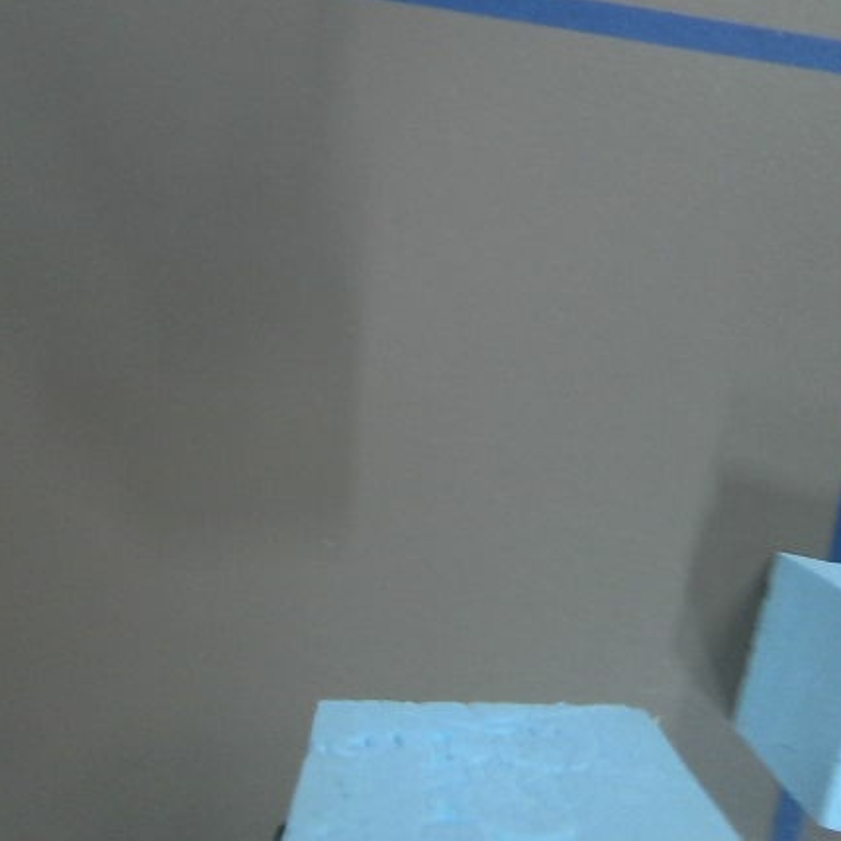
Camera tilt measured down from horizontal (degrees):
81 deg
